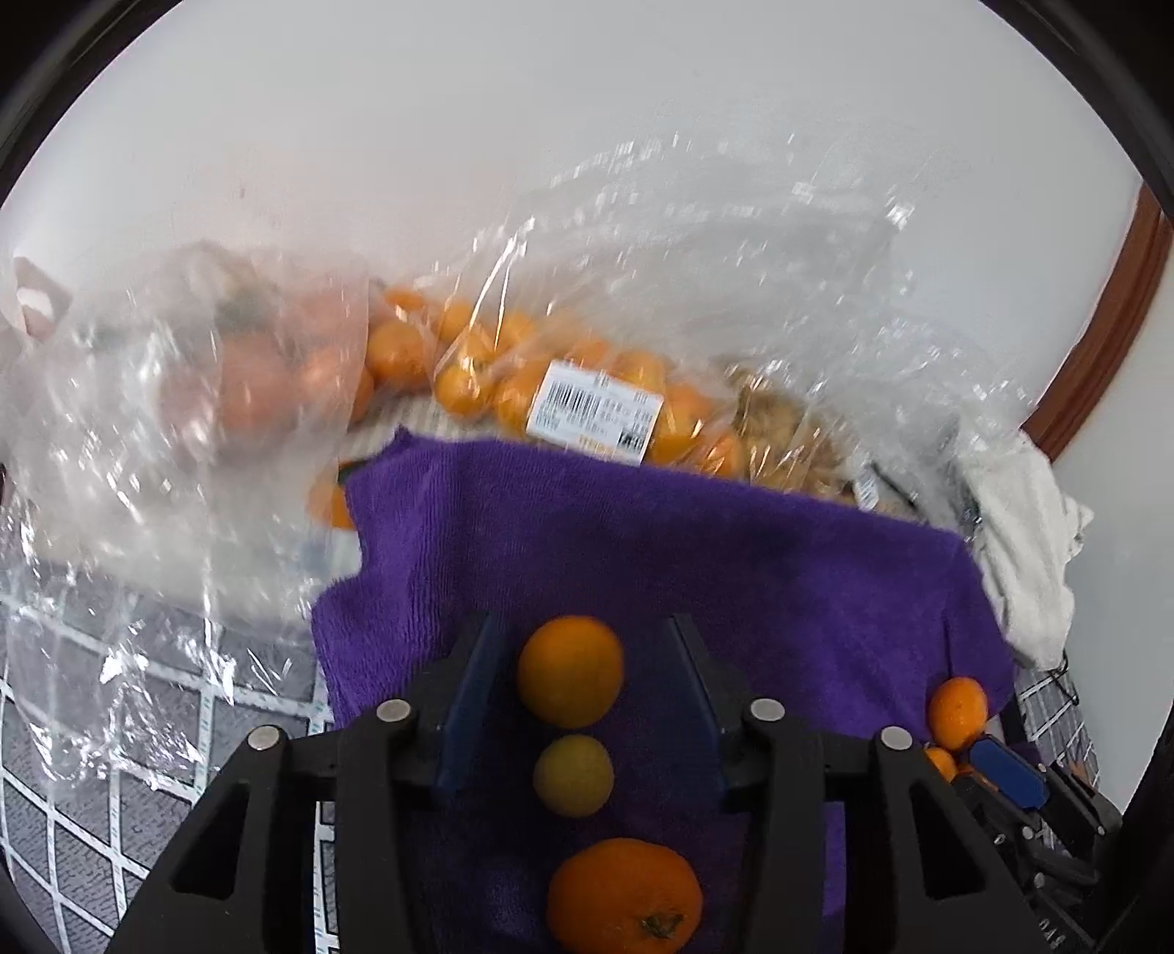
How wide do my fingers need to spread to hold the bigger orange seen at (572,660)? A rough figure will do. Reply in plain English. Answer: About 3 cm.
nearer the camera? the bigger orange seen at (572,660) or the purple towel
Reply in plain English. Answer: The bigger orange is in front.
